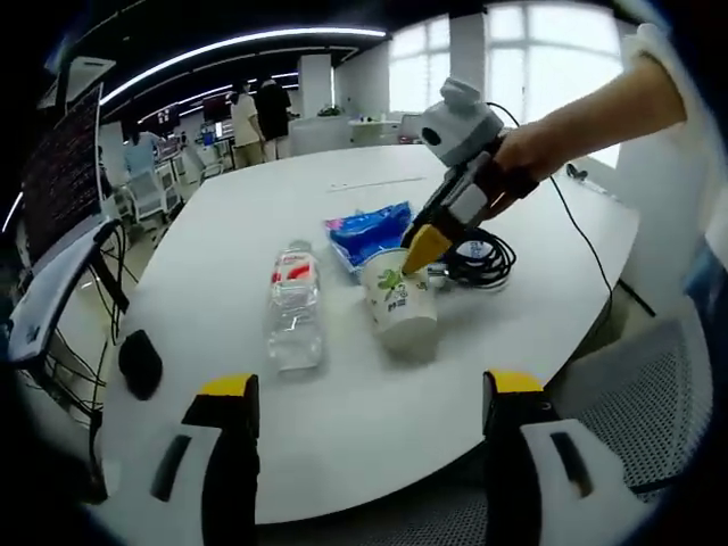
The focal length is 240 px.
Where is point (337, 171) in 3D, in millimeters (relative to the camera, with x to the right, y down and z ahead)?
(-110, -323, 726)

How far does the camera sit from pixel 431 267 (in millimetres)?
309

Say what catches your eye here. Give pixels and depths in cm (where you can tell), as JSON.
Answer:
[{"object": "plastic water bottle", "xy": [296, 307]}, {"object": "white round table", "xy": [228, 217], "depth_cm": 48.1}, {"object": "coiled black cable", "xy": [478, 256]}, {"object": "blue tissue pack", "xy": [370, 232], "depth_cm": 31.7}, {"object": "paper cup", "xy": [400, 305], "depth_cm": 20.8}]

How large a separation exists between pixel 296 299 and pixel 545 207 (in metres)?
0.680

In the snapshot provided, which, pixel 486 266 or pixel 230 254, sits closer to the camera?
pixel 486 266

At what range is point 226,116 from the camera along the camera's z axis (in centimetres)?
199.1

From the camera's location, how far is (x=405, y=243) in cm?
26.8

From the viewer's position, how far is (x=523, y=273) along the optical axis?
0.309 m

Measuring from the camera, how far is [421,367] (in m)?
0.206

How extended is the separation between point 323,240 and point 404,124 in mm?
3197

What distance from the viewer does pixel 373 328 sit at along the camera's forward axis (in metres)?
0.244

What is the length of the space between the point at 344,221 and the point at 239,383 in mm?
296

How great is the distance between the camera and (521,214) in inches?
18.96

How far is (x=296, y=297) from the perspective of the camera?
21.3 cm

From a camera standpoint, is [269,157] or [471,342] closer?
[471,342]

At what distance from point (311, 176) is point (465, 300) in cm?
60.9

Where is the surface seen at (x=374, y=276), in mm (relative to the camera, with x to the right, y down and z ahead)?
(3, 6, 234)

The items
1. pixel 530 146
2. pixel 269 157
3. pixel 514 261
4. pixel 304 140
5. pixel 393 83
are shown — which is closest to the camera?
pixel 530 146
